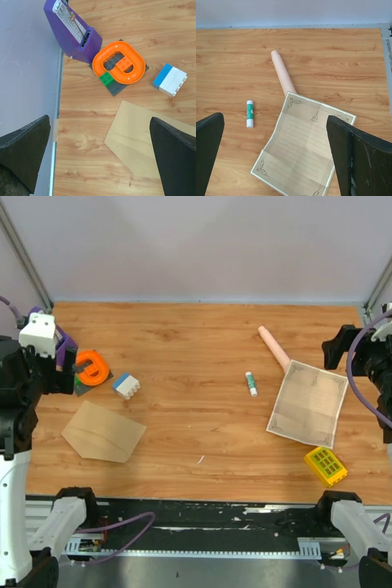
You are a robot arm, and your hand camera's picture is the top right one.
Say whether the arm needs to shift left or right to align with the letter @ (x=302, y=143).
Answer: right
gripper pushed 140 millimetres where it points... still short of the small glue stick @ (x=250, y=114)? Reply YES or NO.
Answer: YES
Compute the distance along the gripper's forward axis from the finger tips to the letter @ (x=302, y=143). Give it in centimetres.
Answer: 12.5 centimetres
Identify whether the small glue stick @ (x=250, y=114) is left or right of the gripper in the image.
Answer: left
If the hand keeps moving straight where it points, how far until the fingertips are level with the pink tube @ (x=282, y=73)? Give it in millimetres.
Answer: 319 millimetres
